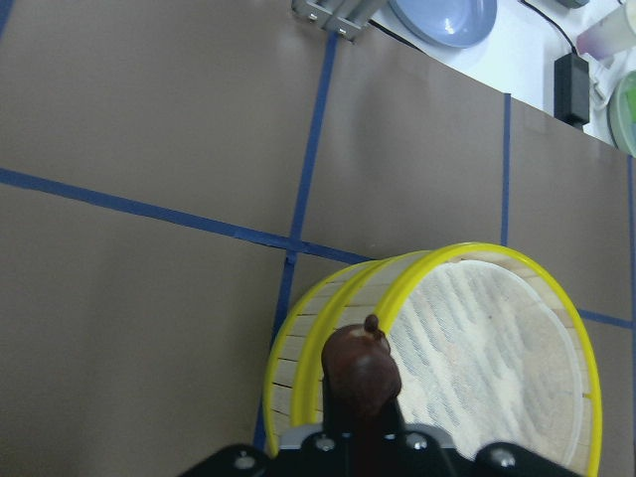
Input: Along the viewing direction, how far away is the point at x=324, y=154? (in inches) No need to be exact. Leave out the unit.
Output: 16
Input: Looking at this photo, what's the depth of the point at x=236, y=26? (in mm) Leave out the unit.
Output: 398
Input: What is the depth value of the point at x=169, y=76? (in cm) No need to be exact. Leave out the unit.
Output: 37
